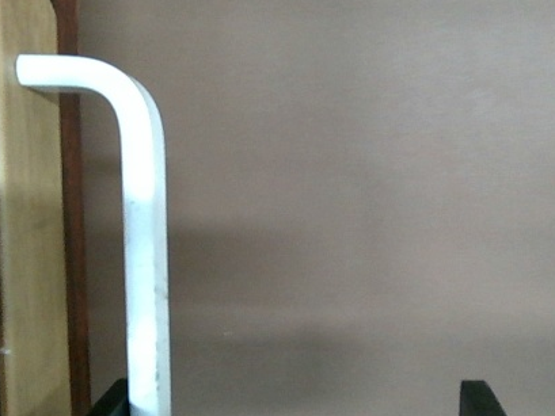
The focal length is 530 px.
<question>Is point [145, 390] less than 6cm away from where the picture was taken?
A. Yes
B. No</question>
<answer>B</answer>
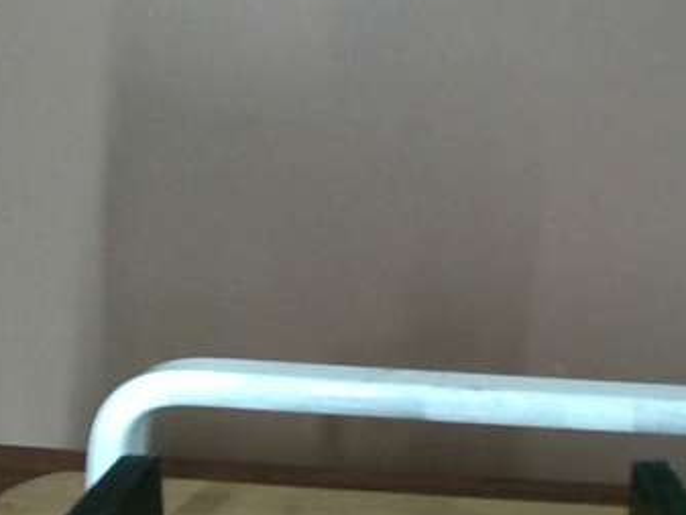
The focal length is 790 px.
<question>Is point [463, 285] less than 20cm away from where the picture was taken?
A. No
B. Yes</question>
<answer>A</answer>
